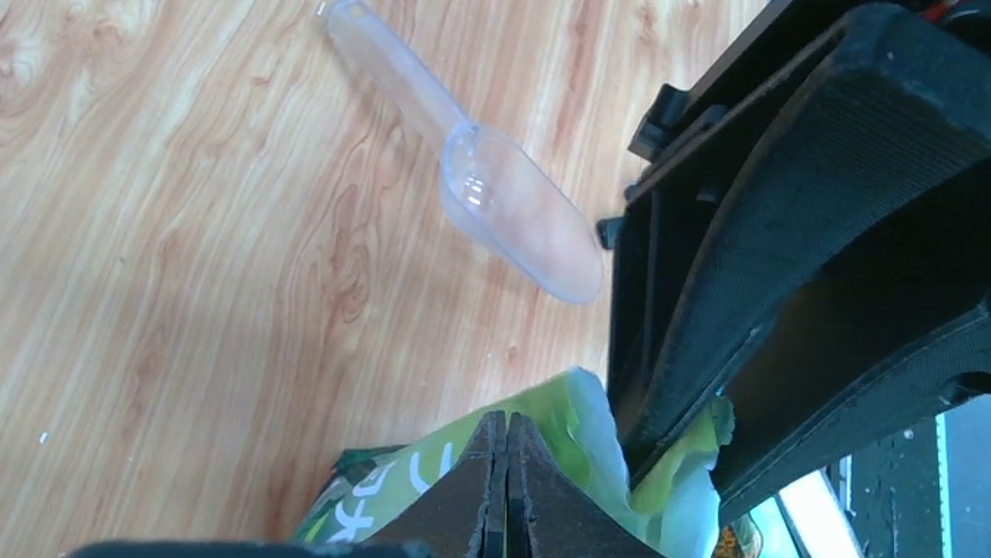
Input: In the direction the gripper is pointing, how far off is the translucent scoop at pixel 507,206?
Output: 9.3 in.
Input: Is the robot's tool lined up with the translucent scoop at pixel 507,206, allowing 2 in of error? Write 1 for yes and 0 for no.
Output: 0
